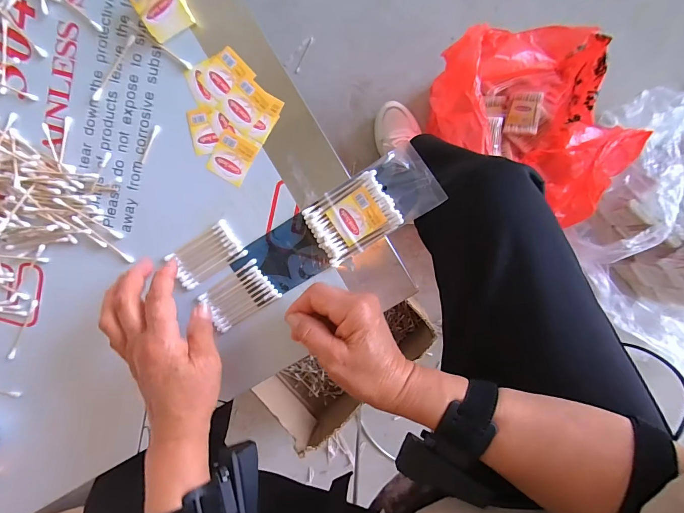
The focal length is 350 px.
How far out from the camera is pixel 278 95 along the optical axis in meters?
0.329

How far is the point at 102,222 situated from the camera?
35.4 centimetres

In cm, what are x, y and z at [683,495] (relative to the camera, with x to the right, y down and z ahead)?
(18.2, 12.7, 18.6)

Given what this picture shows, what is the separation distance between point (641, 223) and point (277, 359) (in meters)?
0.659

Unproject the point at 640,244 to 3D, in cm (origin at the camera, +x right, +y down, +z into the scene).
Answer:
(44.6, -1.8, 52.1)

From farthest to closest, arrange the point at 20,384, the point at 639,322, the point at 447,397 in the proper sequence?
1. the point at 639,322
2. the point at 20,384
3. the point at 447,397

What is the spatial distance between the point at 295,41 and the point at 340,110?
176mm

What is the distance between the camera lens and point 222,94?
1.093 ft

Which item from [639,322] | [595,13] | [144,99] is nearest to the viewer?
[144,99]

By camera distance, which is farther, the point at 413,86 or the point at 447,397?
the point at 413,86

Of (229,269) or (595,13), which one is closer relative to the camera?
(229,269)

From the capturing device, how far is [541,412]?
0.820 feet

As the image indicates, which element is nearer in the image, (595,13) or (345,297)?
(345,297)

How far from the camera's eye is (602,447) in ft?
0.728

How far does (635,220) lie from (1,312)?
0.920m

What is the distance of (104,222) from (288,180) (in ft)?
0.638

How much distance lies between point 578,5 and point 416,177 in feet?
2.421

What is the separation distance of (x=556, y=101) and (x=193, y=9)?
0.651 m

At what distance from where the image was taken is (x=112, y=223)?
356mm

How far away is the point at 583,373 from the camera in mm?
268

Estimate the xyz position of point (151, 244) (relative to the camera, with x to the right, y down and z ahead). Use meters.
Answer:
(-0.194, -0.013, 0.355)

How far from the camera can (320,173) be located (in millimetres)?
334

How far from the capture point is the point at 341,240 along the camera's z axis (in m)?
0.329
